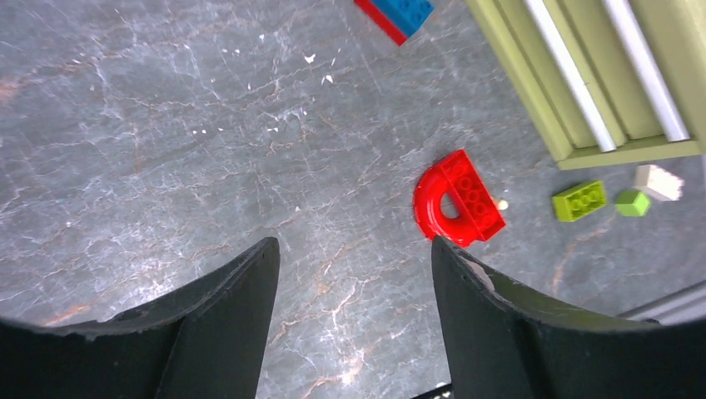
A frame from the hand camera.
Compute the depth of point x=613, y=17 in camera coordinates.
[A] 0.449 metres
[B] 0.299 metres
[B]
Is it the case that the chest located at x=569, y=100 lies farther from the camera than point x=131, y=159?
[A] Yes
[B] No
[A]
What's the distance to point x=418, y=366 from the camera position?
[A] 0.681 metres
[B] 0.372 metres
[B]
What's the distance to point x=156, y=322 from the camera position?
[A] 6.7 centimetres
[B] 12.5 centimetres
[A]
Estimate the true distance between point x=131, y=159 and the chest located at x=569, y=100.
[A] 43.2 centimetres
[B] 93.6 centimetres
[A]
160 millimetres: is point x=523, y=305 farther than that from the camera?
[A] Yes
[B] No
[B]
